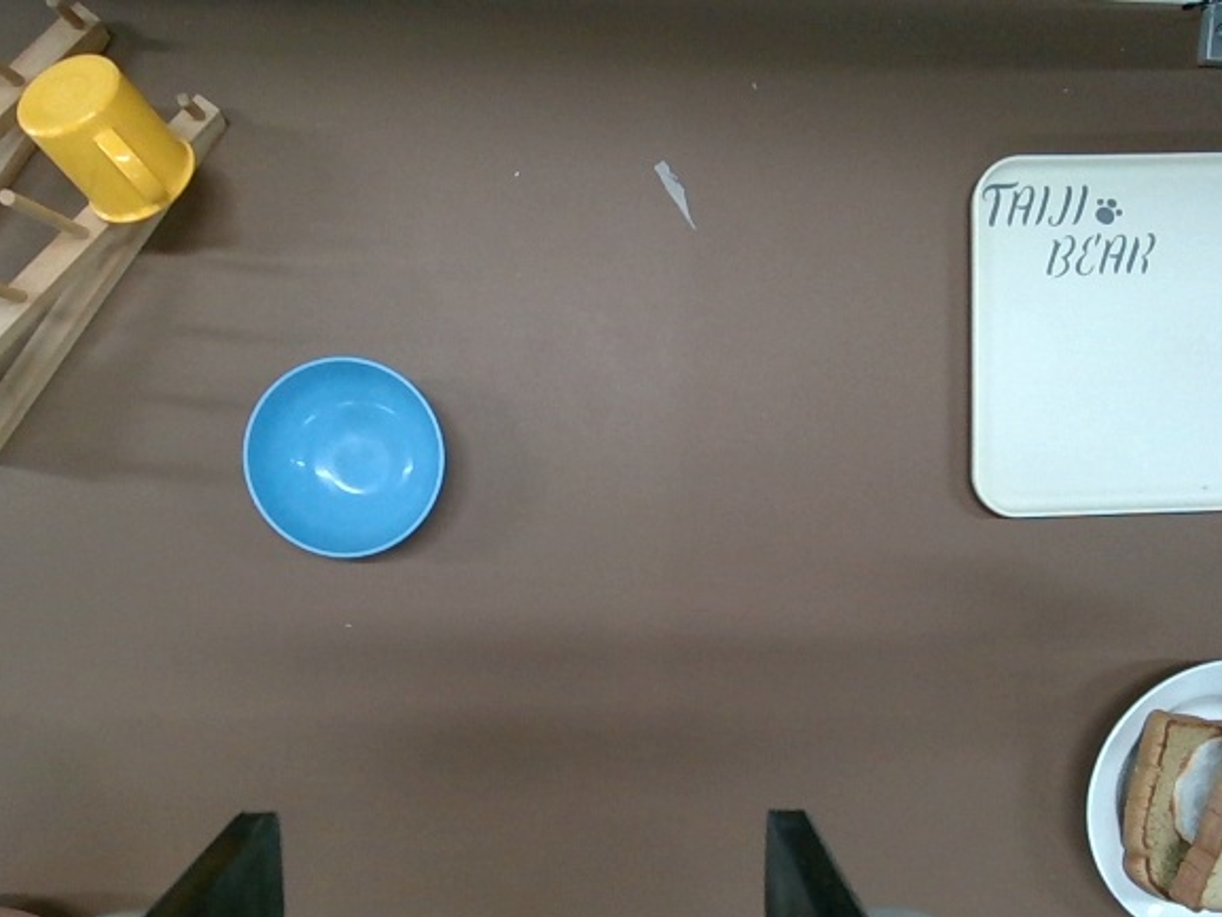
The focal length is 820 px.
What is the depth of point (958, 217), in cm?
60.2
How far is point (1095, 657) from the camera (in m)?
0.62
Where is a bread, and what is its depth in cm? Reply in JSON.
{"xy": [1172, 735], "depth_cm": 59.0}
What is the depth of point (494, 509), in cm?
60.5
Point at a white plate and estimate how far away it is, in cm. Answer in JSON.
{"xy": [1214, 689], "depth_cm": 60.8}
